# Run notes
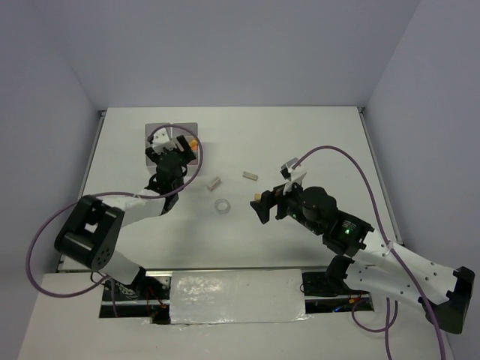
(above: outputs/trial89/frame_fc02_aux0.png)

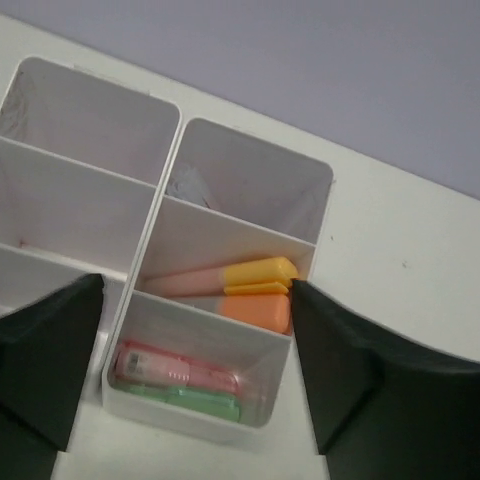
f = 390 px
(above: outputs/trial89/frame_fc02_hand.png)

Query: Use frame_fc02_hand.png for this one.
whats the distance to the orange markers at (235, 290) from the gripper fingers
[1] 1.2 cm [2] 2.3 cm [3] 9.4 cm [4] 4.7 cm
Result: 3
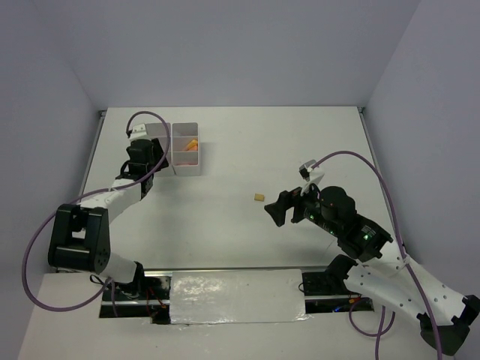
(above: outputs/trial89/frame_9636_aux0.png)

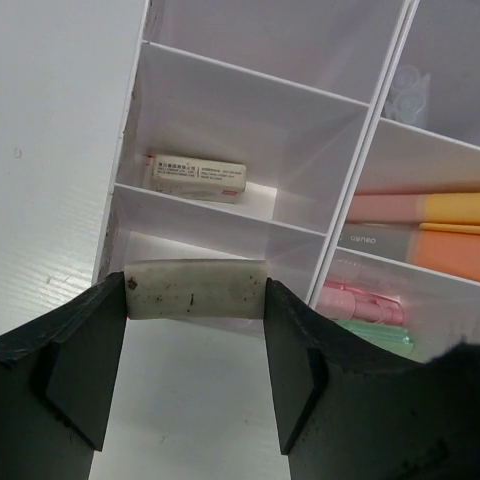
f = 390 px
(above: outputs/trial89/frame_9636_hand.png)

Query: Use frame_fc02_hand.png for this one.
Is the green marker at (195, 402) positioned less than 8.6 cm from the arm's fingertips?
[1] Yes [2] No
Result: 2
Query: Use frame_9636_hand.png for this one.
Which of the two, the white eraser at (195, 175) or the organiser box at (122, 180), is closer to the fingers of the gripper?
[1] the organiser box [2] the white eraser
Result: 1
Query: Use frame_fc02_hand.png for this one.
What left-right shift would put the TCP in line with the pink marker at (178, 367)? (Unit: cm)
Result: left by 1.5 cm
